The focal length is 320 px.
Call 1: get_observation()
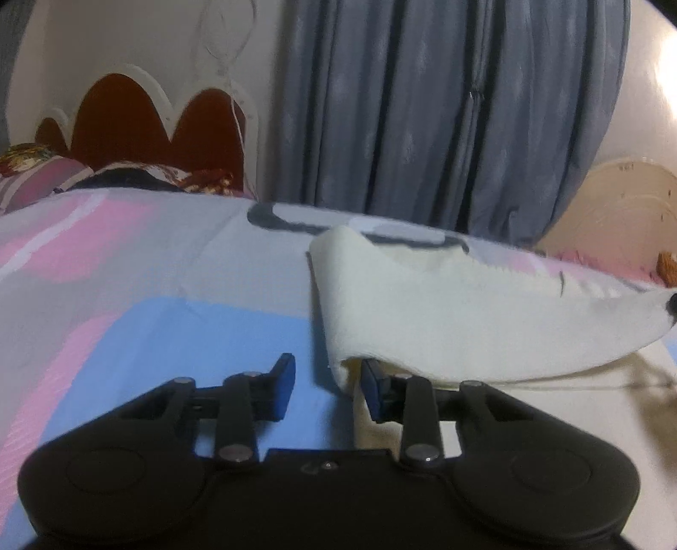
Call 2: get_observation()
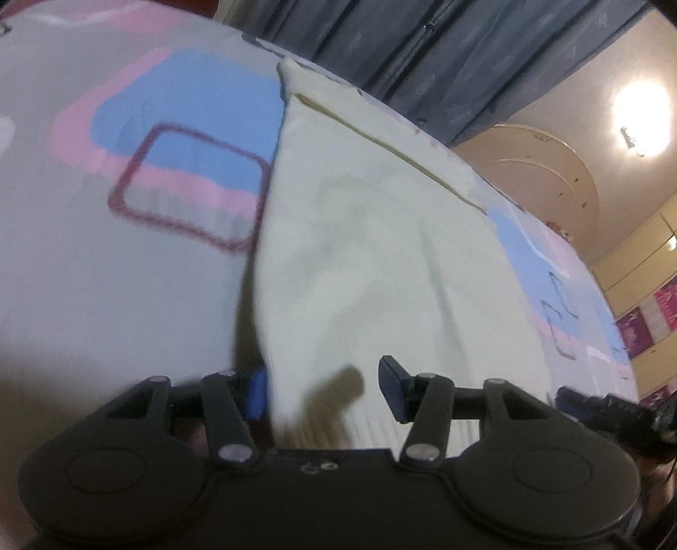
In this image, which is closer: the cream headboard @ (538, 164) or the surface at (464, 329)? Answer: The surface at (464, 329), it seems.
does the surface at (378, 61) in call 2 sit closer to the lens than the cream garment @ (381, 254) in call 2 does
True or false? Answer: False
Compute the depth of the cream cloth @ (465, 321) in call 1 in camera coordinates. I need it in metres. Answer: 0.227 metres, roughly.
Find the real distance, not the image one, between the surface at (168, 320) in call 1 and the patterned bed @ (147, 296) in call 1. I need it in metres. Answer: Best guess: 0.033 metres.
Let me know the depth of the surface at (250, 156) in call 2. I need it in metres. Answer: That's 0.243 metres.
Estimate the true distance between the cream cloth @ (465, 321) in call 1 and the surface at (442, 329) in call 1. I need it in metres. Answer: About 0.026 metres, straight-line.
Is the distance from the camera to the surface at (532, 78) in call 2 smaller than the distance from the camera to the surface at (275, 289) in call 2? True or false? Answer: False
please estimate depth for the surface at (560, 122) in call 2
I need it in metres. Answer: Around 1.324 metres.
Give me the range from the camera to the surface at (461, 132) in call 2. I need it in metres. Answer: 1.346 metres.
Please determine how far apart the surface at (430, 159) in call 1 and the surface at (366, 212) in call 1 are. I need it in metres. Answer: Straight line: 0.323 metres.
